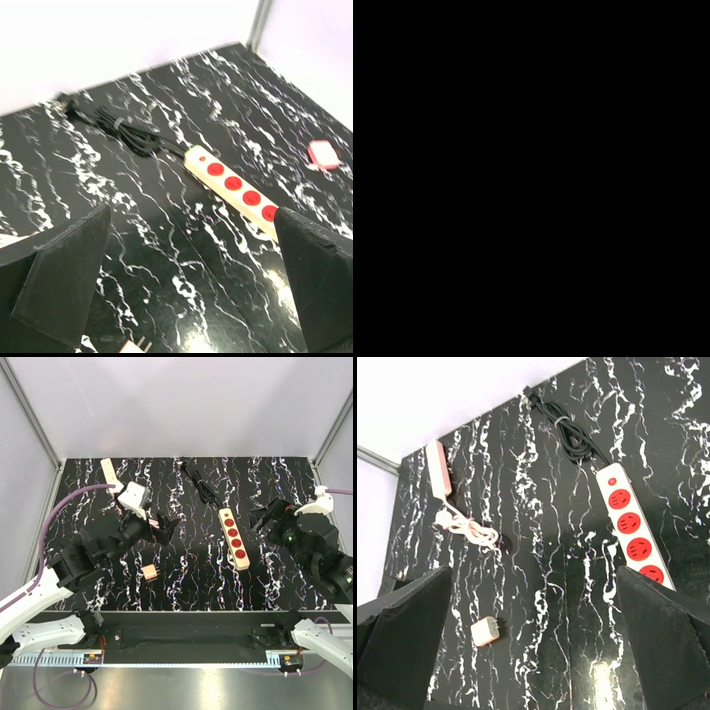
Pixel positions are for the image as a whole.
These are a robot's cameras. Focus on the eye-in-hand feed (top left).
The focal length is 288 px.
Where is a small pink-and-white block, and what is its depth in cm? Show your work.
Location: (322, 155)
Opposite edges: (315, 139), (330, 169)
Size in the image = sqrt((330 - 315)^2 + (169 - 139)^2) = 34 px
True size: about 7.8 cm
Depth = focal length * true size / size in the image = 288 * 7.8 / 34 = 66.1 cm
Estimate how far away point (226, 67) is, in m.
0.814
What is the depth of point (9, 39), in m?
0.527
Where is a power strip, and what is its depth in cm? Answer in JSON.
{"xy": [236, 188], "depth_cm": 54.5}
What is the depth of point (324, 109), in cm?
75.7
